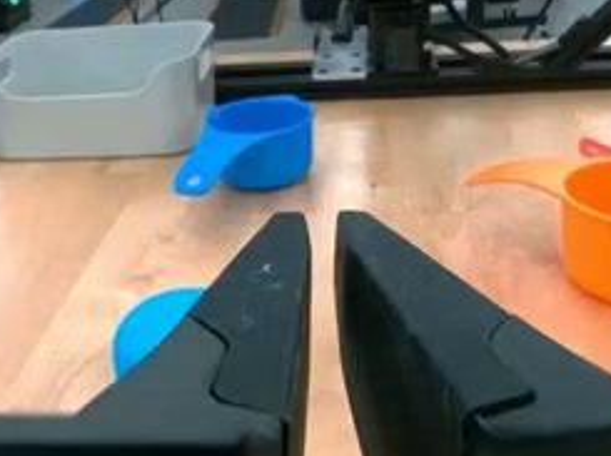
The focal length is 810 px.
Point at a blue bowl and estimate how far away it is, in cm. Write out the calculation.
Pixel: (158, 310)
Endpoints: (112, 359), (182, 289)
Size in pixels = sqrt((182 - 112)^2 + (359 - 289)^2) = 99 px
Real size: about 4.6 cm
Distance from the camera = focal length * real size / size in pixels = 810 * 4.6 / 99 = 37.6 cm
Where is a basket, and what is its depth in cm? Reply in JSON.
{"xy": [71, 76], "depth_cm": 77.2}
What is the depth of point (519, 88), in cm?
72.4
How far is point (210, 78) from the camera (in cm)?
71.4
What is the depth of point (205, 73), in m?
0.701
